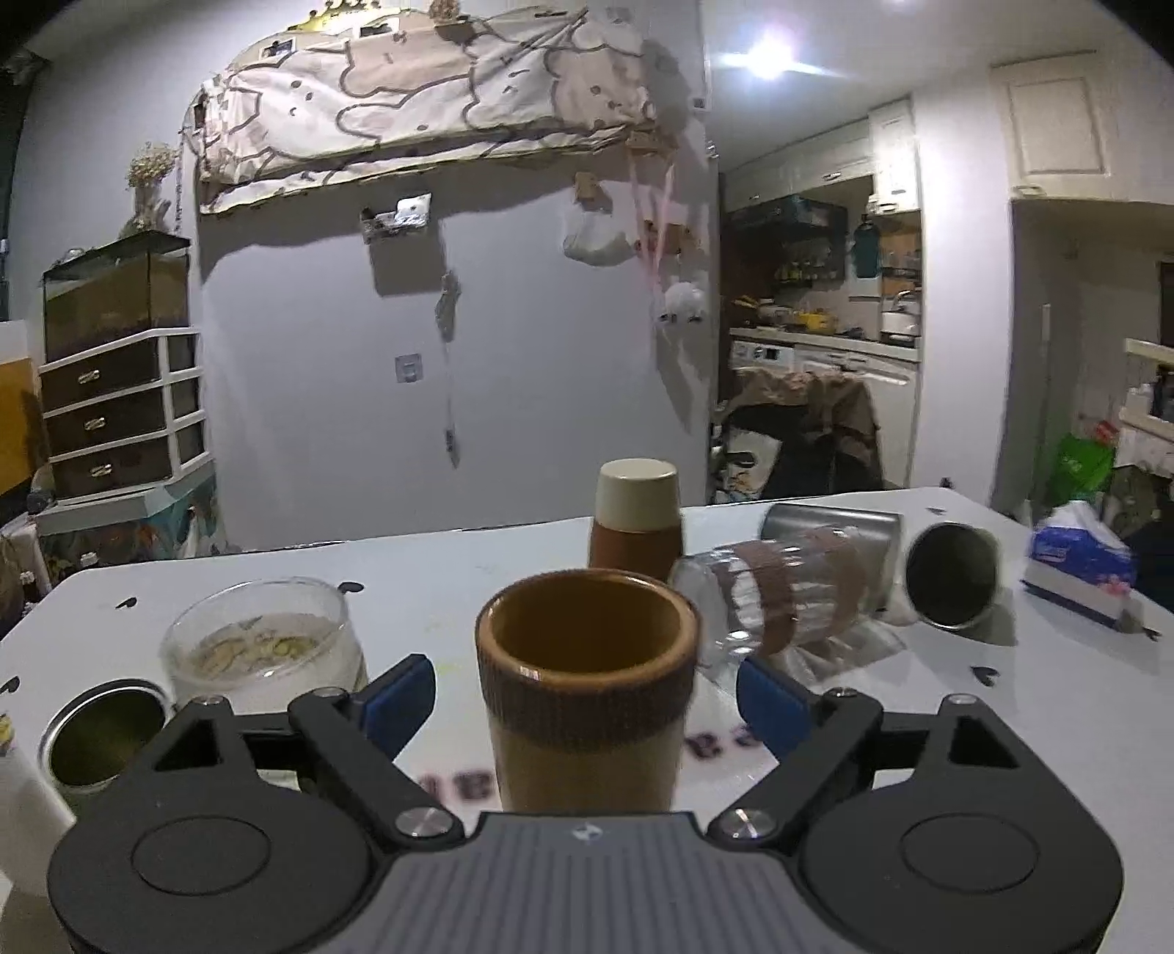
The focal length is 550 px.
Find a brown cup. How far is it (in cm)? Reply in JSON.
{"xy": [585, 690], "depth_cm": 14.2}
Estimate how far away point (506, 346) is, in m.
1.05
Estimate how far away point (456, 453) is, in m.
1.11
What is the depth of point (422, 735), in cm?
28.0
